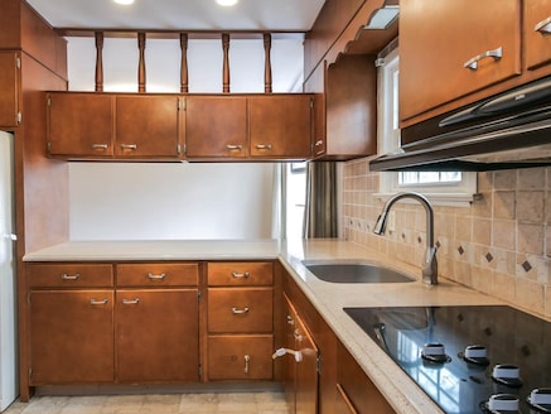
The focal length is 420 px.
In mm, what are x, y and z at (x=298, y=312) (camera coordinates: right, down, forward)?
(101, 489, 1956)

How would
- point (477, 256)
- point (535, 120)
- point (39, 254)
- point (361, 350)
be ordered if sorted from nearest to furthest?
point (535, 120) → point (361, 350) → point (477, 256) → point (39, 254)

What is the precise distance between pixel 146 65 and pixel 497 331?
3.39m

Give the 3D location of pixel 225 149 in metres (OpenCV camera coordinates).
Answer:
(-0.34, -0.39, 2.78)

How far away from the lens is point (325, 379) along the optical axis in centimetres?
145

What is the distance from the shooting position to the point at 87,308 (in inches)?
95.8

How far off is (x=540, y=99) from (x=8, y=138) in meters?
2.53

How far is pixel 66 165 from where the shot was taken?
297 cm

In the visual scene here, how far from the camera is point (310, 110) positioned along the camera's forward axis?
2844 millimetres

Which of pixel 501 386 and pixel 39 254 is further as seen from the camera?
pixel 39 254

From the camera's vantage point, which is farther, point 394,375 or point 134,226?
point 134,226

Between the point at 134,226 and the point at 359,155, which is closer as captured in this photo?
the point at 359,155

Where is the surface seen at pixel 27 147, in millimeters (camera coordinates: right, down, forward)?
(-1495, -361, 2376)

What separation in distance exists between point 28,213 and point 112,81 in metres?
2.17

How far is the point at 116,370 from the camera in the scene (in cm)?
247

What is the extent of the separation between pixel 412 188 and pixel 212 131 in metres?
1.31

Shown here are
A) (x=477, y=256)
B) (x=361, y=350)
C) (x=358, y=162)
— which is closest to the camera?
(x=361, y=350)

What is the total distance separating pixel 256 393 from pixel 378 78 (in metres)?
2.08

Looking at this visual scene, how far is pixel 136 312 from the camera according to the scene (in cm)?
248

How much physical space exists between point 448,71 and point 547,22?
340 mm

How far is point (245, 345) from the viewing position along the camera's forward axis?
258 centimetres

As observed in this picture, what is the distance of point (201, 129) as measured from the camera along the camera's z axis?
275cm

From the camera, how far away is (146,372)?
8.21 feet
